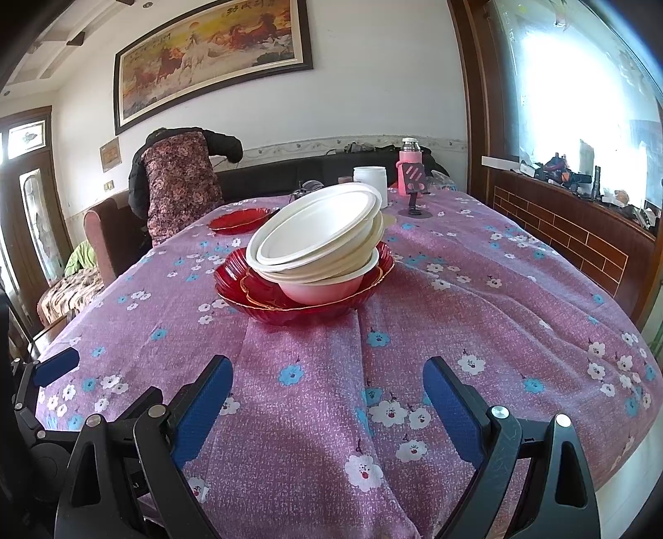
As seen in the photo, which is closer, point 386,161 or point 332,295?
point 332,295

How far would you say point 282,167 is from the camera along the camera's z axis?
5.299ft

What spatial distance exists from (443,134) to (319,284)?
79.18 inches

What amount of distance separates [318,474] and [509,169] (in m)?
1.552

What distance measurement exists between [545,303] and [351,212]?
27.1 cm

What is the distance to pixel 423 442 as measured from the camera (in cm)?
13.5

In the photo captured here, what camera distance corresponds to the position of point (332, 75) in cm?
139.1

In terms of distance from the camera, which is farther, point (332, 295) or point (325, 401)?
point (332, 295)

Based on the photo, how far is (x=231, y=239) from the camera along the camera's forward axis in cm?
48.9

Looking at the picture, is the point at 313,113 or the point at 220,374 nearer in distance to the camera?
the point at 220,374

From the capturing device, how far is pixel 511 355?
18.6 centimetres

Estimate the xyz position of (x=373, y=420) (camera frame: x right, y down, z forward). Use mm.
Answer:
(32, 92, 157)

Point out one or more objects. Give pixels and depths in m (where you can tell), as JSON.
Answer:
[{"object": "large red glass bowl", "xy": [298, 309]}, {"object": "separate red plate", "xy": [238, 220]}, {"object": "pink bottle", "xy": [410, 156], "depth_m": 0.645}, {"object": "white jar", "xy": [370, 183]}, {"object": "phone stand", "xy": [414, 195], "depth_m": 0.557}, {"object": "smaller red dish", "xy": [259, 288], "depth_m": 0.289}]

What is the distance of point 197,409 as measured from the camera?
7.6cm

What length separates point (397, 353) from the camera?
212 millimetres

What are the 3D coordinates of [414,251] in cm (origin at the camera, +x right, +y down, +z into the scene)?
(14.1, -5.7, 39.4)

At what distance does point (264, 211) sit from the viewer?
61.1 cm

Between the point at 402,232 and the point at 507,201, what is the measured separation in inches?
43.78
